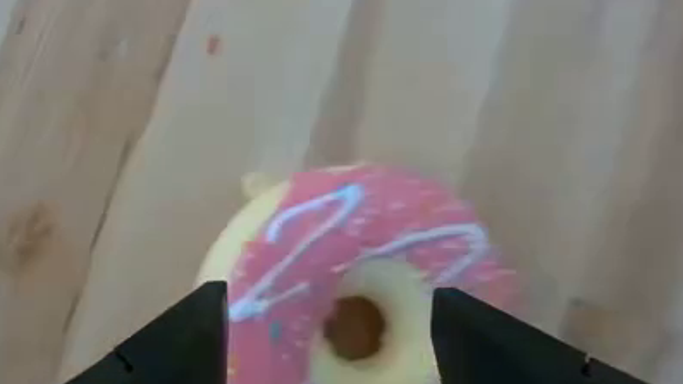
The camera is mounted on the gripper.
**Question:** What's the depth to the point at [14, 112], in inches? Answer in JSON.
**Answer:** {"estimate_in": 5.7}

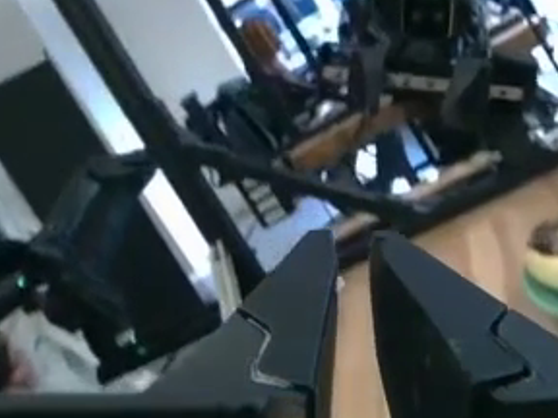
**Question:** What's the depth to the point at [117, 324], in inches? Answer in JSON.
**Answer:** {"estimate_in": 35.4}

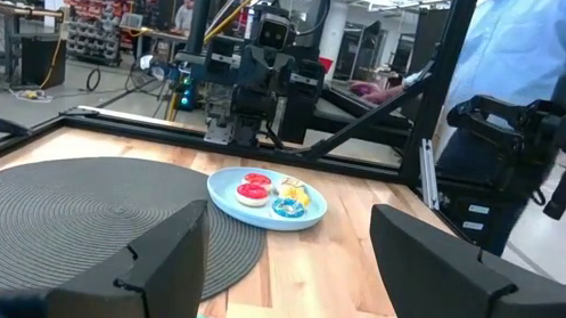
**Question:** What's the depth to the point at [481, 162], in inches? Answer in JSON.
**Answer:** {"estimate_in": 34.7}

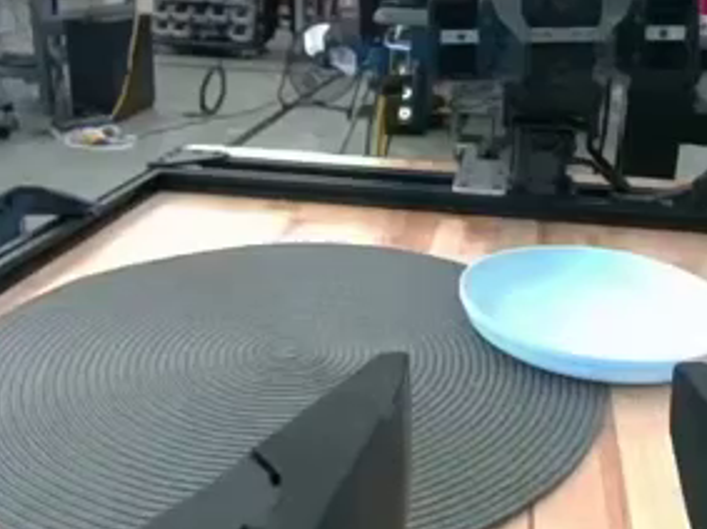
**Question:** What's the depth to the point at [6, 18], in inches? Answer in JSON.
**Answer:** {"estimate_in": 132.9}

